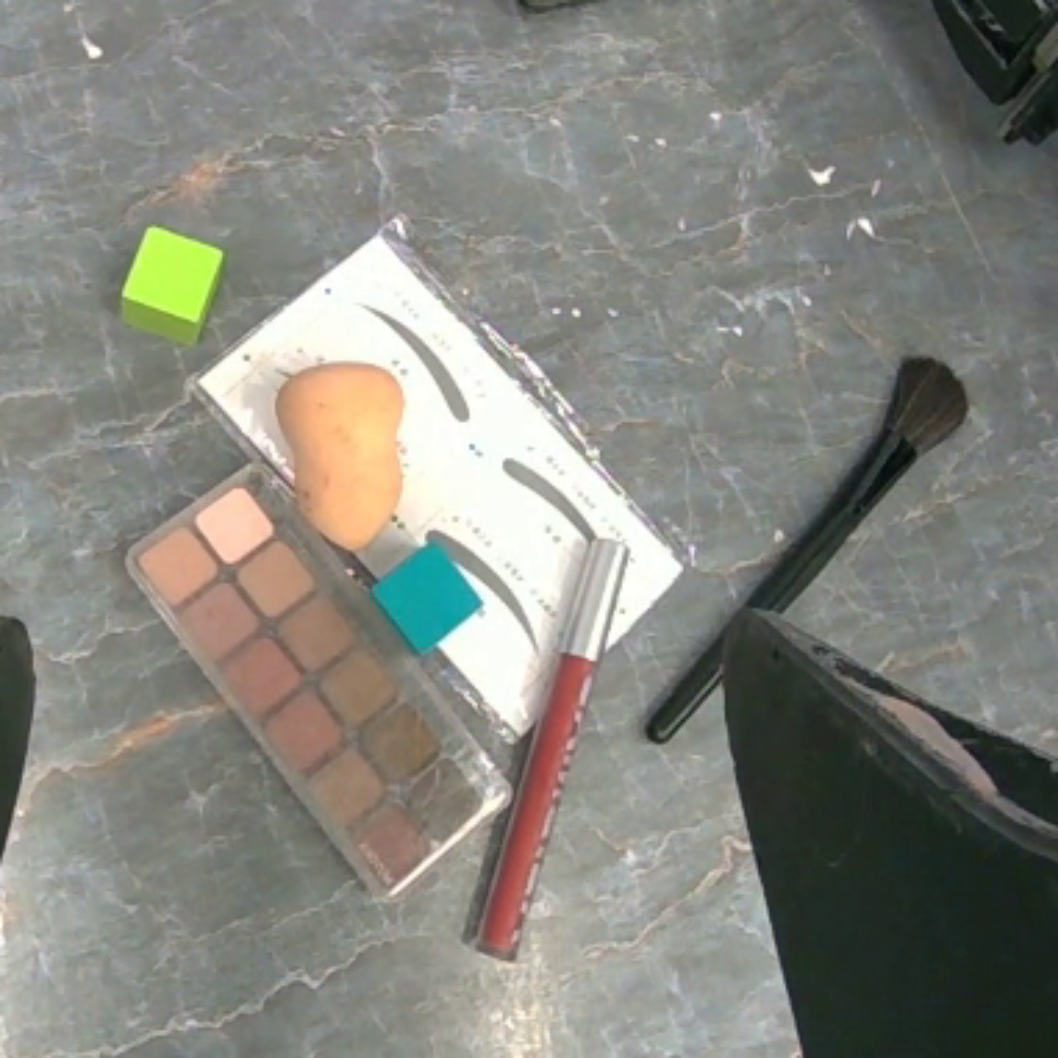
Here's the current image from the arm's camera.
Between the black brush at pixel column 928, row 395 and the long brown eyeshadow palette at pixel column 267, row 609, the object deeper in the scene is the black brush.
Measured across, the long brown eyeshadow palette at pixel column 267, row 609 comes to 51 millimetres.
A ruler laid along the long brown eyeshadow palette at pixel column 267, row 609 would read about 130 millimetres.
